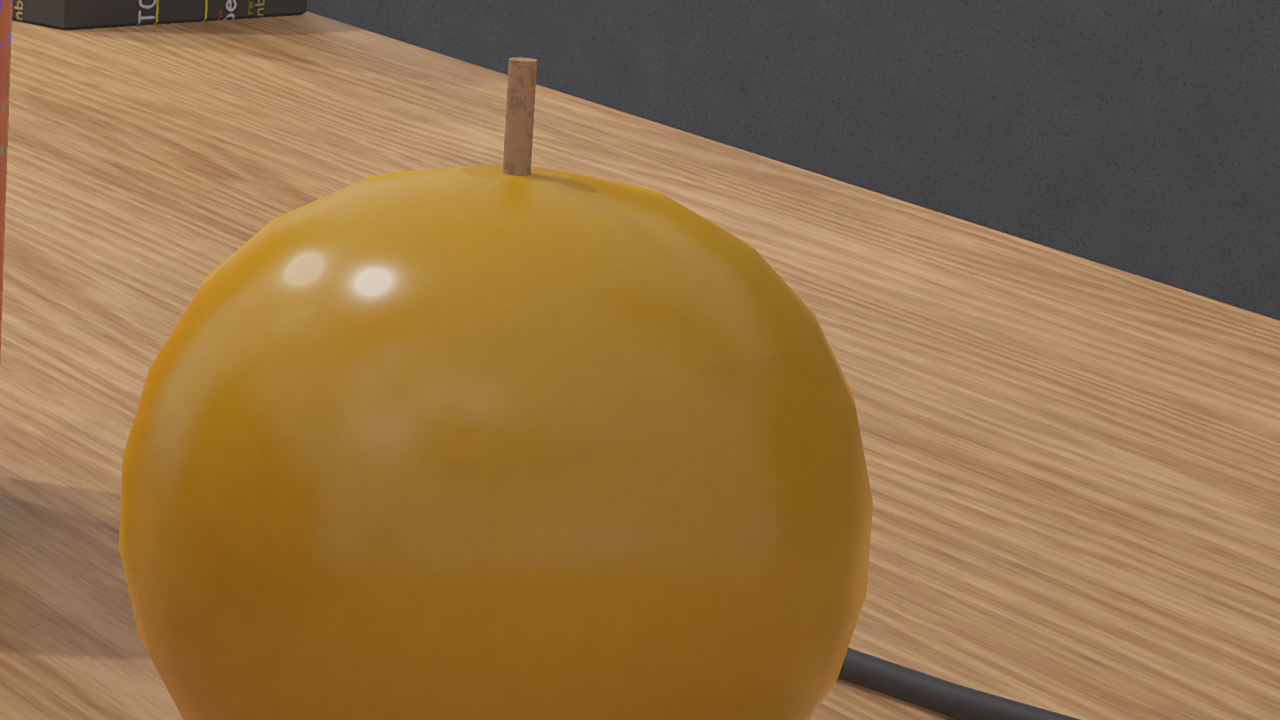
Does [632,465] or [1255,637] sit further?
[1255,637]

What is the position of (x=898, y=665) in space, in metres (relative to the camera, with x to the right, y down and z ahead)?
(0.027, 0.032, 0.475)

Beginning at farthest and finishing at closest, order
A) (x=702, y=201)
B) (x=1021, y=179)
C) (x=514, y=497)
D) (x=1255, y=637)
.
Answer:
(x=1021, y=179) → (x=702, y=201) → (x=1255, y=637) → (x=514, y=497)

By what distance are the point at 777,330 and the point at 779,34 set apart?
3.694m

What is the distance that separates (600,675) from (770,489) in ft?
0.072

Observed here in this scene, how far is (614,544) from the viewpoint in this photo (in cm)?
37.8

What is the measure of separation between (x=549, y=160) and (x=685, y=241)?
424mm

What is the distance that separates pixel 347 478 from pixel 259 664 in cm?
1.9

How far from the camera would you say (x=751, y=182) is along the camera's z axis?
2.652 ft

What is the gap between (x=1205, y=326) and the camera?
0.696 m

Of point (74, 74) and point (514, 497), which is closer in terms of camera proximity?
point (514, 497)

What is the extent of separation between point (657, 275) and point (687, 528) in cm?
2.3

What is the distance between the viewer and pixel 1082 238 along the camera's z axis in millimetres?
3877

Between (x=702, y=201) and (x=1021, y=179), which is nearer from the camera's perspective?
(x=702, y=201)

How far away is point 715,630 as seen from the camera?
1.259 feet

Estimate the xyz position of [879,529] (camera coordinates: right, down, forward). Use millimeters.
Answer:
(29, 20, 550)

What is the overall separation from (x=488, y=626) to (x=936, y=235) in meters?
0.394

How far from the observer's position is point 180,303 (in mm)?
664

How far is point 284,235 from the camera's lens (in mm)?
398

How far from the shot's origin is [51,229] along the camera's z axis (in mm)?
718

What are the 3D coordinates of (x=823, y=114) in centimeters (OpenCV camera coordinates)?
(16.3, -21.8, 405.2)

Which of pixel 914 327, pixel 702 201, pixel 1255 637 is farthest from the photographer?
pixel 702 201

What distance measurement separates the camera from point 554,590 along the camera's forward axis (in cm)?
37.7
